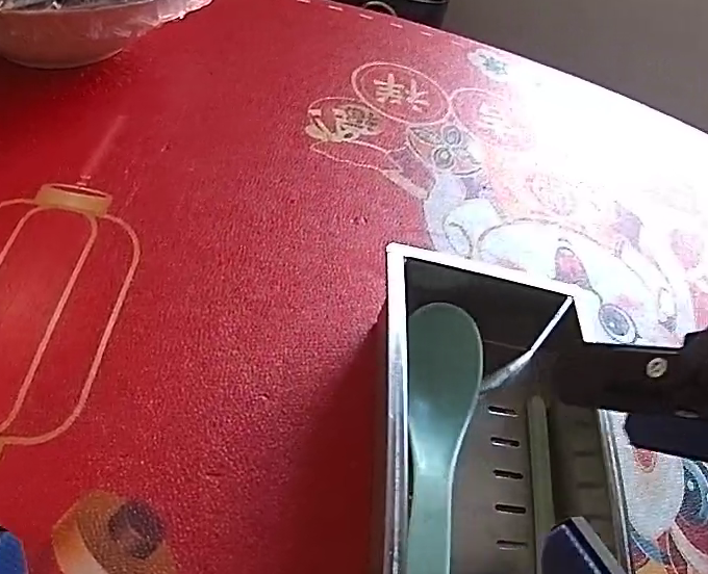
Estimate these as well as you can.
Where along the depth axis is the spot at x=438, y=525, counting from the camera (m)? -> Its depth is about 0.231 meters.
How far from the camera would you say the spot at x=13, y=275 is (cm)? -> The camera is 25.8 centimeters from the spot at x=13, y=275.
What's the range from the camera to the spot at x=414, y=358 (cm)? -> About 26.6 centimeters from the camera.
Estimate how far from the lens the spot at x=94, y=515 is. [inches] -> 7.9 inches, roughly.
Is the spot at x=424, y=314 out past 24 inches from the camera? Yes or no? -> No.
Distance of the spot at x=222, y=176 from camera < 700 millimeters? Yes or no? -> Yes.
